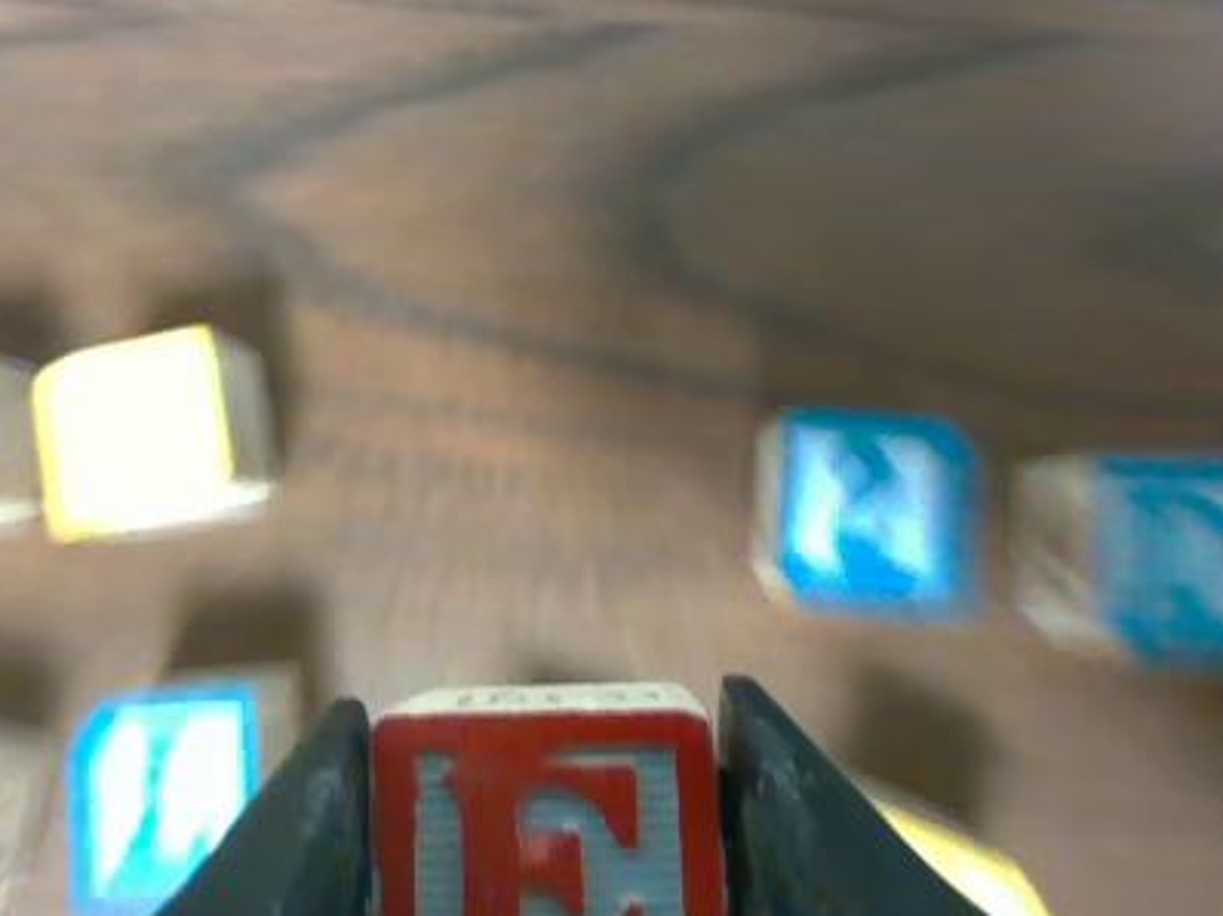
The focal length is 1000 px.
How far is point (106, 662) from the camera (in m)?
0.203
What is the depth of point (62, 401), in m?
0.179
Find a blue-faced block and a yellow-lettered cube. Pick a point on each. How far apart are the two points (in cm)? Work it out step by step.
Blue-faced block: pixel (871, 477), depth ~ 16.7 cm
Yellow-lettered cube: pixel (152, 416), depth ~ 17.8 cm
Difference across the image ~ 12.5 cm
Depth difference = 17.8 - 16.7 = 1.1 cm
Total distance = sqrt(difference across the image**2 + depth difference**2) = sqrt(12.5**2 + 1.1**2) = 12.5 cm
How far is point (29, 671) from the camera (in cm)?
20.4
